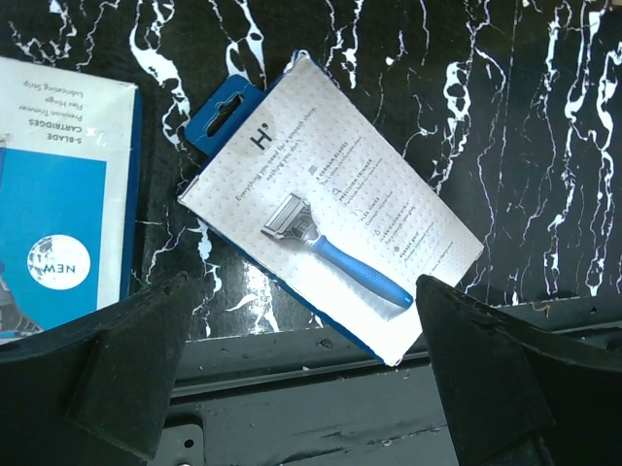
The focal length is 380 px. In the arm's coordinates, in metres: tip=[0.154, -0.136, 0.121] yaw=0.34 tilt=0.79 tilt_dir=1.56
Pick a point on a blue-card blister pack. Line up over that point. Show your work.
Blue-card blister pack: at (301, 184)
Where the gripper would land: (263, 251)
Offset right in the image ≈ 0.023 m
Offset up in the image ≈ 0.039 m
Image right, in the arm's axes = (cos(yaw), sin(yaw)) = (cos(0.34), sin(0.34)) = (0.943, 0.333)
Image up, in the arm's axes = (-sin(yaw), cos(yaw)) = (-0.333, 0.943)
Move = offset right × image right + offset up × image up = 0.023 × (0.943, 0.333) + 0.039 × (-0.333, 0.943) = (0.009, 0.044) m
Target = tip + move = (0.154, -0.136) + (0.009, 0.044) = (0.163, -0.092) m
Distance to move = √(0.009² + 0.044²) = 0.045 m
Lined up before moving (within 0.02 m)? 0.045 ≥ 0.02, so no
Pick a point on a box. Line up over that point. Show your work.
Box: at (70, 125)
Where the gripper would land: (263, 251)
Offset right in the image ≈ -0.095 m
Offset up in the image ≈ 0.067 m
Image right, in the arm's axes = (cos(yaw), sin(yaw)) = (cos(0.34), sin(0.34)) = (0.943, 0.333)
Image up, in the arm's axes = (-sin(yaw), cos(yaw)) = (-0.333, 0.943)
Move = offset right × image right + offset up × image up = -0.095 × (0.943, 0.333) + 0.067 × (-0.333, 0.943) = (-0.112, 0.032) m
Target = tip + move = (0.154, -0.136) + (-0.112, 0.032) = (0.042, -0.104) m
Distance to move = √((-0.112)² + 0.032²) = 0.116 m
Lined up before moving (within 0.02 m)? 0.116 ≥ 0.02, so no
